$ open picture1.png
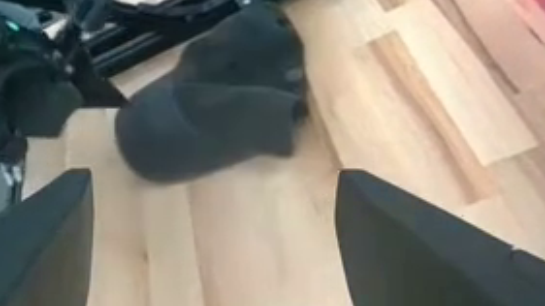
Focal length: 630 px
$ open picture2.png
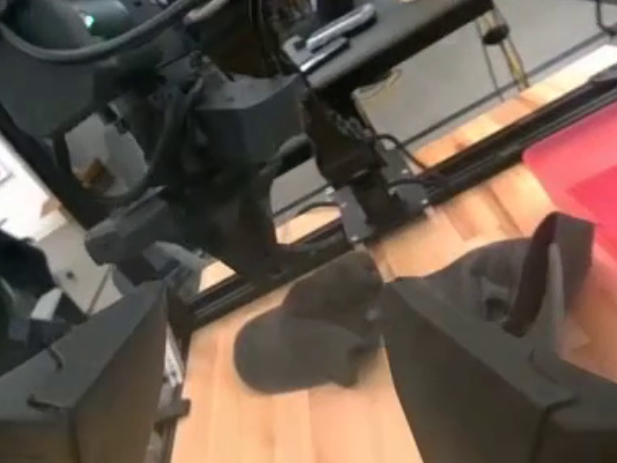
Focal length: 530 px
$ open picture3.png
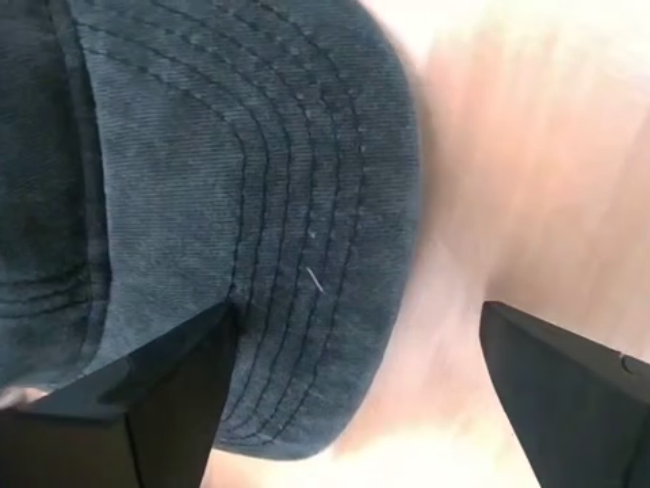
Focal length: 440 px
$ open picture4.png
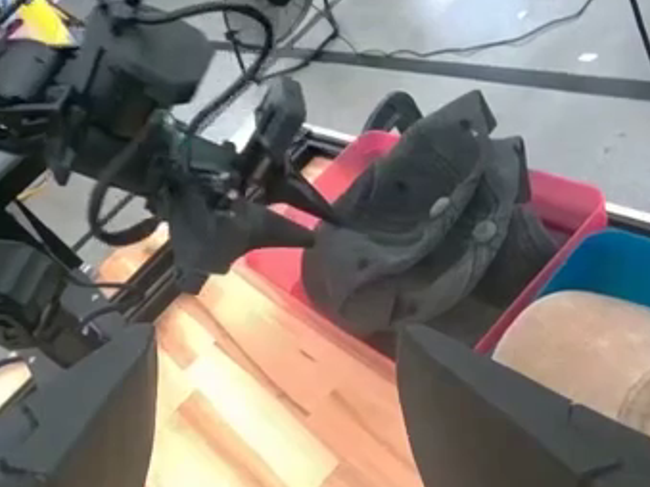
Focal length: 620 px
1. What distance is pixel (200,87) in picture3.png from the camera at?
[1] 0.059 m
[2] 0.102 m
[2] 0.102 m
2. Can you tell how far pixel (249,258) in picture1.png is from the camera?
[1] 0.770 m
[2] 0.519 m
[2] 0.519 m
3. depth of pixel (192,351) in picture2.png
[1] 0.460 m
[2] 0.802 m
[2] 0.802 m
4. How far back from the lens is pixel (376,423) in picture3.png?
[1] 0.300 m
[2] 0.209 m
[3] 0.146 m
[3] 0.146 m
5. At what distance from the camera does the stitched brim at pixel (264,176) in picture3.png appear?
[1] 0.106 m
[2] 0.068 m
[1] 0.106 m
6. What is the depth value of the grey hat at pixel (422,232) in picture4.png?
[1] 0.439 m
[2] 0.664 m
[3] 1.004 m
[1] 0.439 m
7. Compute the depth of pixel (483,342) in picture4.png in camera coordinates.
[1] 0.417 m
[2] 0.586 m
[1] 0.417 m
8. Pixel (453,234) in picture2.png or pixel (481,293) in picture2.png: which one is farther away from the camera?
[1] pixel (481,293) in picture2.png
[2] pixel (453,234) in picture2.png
[2] pixel (453,234) in picture2.png
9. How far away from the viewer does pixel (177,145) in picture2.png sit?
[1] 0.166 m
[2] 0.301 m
[2] 0.301 m
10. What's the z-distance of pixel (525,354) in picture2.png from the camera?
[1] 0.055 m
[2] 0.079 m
[2] 0.079 m
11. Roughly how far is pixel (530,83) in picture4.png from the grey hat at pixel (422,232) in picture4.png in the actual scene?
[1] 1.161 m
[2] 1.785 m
[2] 1.785 m
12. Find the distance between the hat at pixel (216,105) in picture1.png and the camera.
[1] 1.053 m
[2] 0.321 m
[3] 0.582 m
[3] 0.582 m
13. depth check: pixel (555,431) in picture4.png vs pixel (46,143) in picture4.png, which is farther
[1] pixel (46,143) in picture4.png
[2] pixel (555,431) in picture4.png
[1] pixel (46,143) in picture4.png
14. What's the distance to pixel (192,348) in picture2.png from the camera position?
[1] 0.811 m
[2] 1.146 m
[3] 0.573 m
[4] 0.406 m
[1] 0.811 m
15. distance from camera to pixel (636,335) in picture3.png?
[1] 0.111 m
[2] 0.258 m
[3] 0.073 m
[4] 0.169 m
[1] 0.111 m
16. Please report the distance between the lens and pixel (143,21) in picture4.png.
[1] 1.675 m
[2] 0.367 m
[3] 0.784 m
[2] 0.367 m
